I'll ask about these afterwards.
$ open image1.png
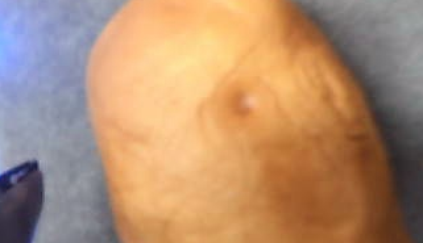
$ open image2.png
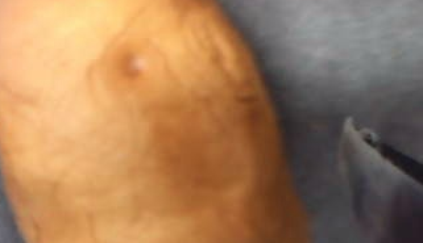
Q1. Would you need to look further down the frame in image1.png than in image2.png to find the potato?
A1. yes

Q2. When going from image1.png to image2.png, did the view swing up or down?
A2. down

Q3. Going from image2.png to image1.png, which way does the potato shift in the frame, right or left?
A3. right

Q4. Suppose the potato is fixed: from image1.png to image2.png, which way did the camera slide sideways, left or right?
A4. right

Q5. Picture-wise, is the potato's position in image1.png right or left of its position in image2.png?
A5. right

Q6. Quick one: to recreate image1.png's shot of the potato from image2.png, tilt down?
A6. no

